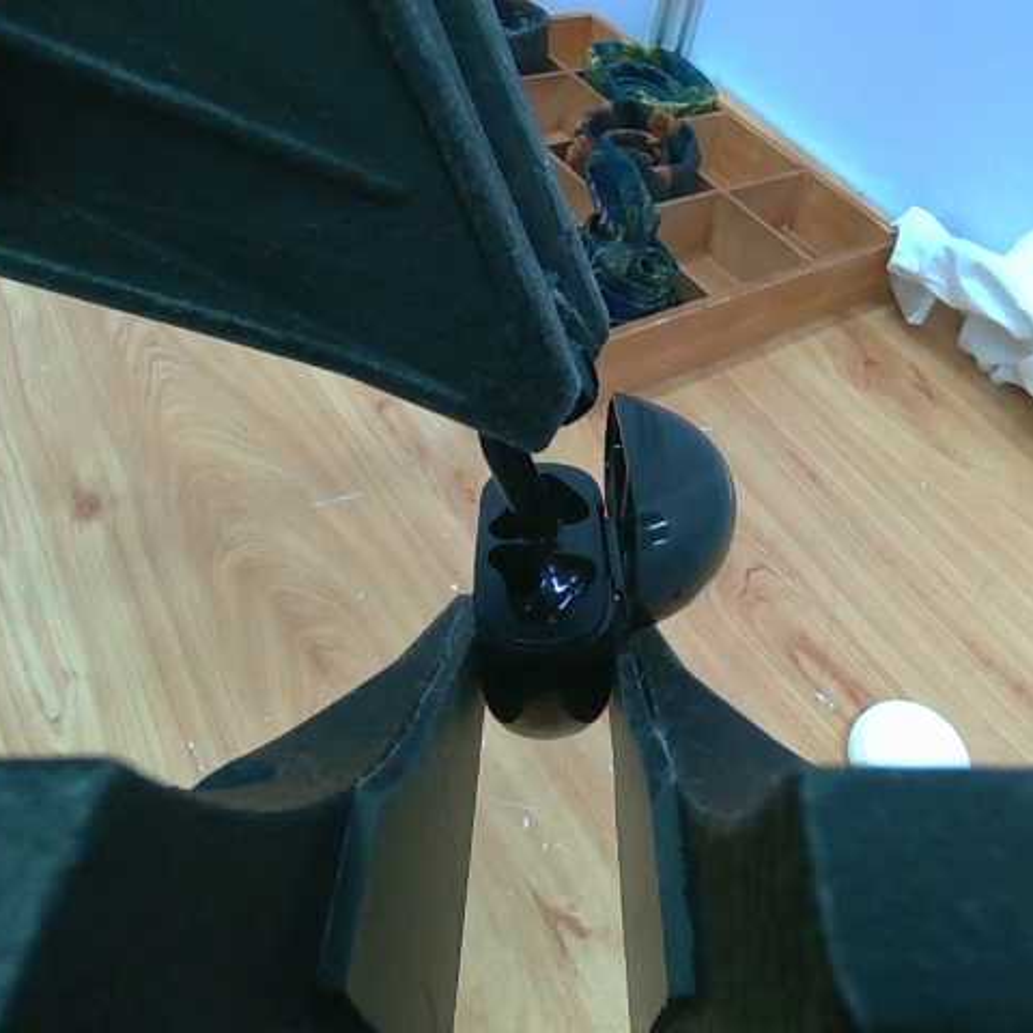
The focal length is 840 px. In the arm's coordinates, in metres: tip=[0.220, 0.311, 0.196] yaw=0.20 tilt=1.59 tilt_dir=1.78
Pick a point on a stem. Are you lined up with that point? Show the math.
Stem: at (530, 487)
Where the gripper would land, going straight down: (549, 620)
Error right in the picture ≈ -0.008 m
Error up in the picture ≈ 0.001 m
Picture right, in the arm's axes = (cos(yaw), sin(yaw)) = (cos(0.20), sin(0.20)) = (0.980, 0.199)
Picture up, in the arm's axes = (-sin(yaw), cos(yaw)) = (-0.199, 0.980)
Move = error right × picture right + error up × picture up = -0.008 × (0.980, 0.199) + 0.001 × (-0.199, 0.980) = (-0.008, -0.001) m
New position = tip + move = (0.220, 0.311) + (-0.008, -0.001) = (0.212, 0.310) m
Length of the move = √((-0.008)² + (-0.001)²) = 0.008 m
Lined up (within 0.02 m)? 0.008 < 0.02, so yes
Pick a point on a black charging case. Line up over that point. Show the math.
Black charging case: at (554, 588)
Where the gripper would land, going straight down: (549, 620)
Error right in the picture ≈ -0.003 m
Error up in the picture ≈ -0.014 m, ignoring height (the point only appears above the landing spot because of the viewpoint)
Picture right, in the arm's axes = (cos(yaw), sin(yaw)) = (cos(0.20), sin(0.20)) = (0.980, 0.199)
Picture up, in the arm's axes = (-sin(yaw), cos(yaw)) = (-0.199, 0.980)
Move = error right × picture right + error up × picture up = -0.003 × (0.980, 0.199) + (-0.014) × (-0.199, 0.980) = (0.000, -0.014) m
New position = tip + move = (0.220, 0.311) + (0.000, -0.014) = (0.220, 0.297) m
Length of the move = √(0.000² + (-0.014)²) = 0.014 m
Lined up before moving (within 0.02 m)? 0.014 < 0.02, so yes
